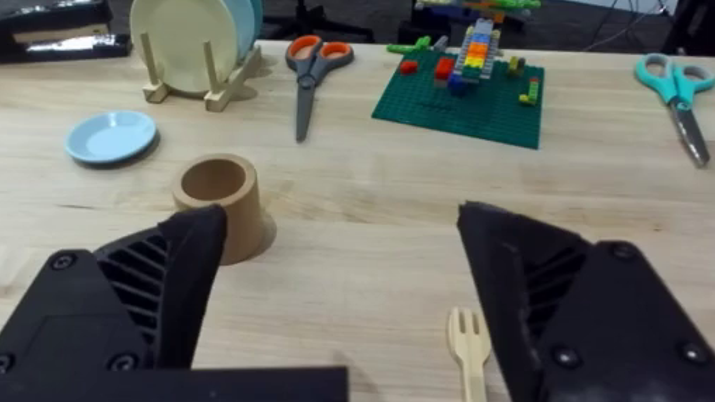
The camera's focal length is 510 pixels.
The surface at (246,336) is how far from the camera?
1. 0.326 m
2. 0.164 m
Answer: 1
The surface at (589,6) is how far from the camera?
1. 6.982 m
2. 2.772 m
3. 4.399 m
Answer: 2
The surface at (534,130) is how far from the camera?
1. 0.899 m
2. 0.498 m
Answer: 2
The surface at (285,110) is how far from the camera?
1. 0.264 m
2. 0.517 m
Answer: 2
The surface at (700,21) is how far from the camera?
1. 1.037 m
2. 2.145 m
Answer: 2
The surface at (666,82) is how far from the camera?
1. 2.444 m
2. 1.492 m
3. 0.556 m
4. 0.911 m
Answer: 3
